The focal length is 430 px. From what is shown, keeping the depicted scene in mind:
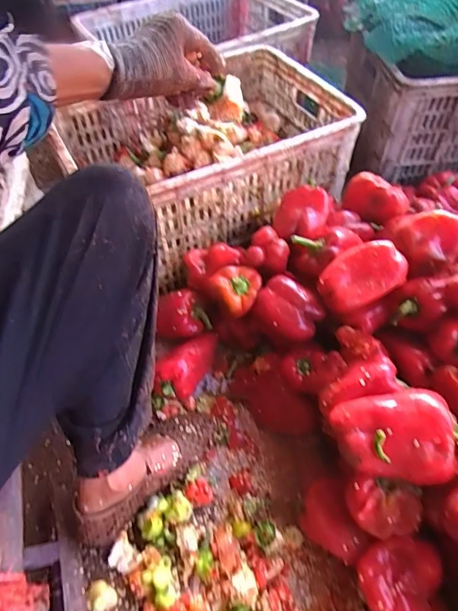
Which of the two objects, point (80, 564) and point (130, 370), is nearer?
point (130, 370)

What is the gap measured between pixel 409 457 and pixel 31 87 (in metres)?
0.526

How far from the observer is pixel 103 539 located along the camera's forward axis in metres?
0.590

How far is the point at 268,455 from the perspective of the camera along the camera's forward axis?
68.2 centimetres

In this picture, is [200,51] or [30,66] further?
[200,51]

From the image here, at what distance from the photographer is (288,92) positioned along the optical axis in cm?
88.9

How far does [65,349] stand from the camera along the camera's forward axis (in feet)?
1.339

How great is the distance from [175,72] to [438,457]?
48.8 centimetres

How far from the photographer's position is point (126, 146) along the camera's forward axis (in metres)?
0.939

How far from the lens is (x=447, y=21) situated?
2.654 ft

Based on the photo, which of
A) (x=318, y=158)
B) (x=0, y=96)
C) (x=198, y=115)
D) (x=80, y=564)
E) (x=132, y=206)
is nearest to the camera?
(x=0, y=96)

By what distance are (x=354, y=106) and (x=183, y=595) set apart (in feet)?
2.630

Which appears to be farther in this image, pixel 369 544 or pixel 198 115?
pixel 198 115

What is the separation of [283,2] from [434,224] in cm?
79.1

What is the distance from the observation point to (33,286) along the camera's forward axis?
381mm

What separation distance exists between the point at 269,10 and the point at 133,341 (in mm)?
1000

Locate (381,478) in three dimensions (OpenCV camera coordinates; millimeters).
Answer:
(183, 205, 529)

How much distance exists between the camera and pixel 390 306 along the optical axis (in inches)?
24.66

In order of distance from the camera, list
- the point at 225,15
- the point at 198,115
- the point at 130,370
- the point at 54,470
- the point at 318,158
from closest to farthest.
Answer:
the point at 130,370
the point at 54,470
the point at 318,158
the point at 198,115
the point at 225,15

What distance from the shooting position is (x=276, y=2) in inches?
41.13

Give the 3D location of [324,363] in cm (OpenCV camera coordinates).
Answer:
(14.3, 8.6, 65.3)

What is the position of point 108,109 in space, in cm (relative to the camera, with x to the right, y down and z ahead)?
(-24.0, -39.2, 83.8)

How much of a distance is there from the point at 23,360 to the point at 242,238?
0.534 metres
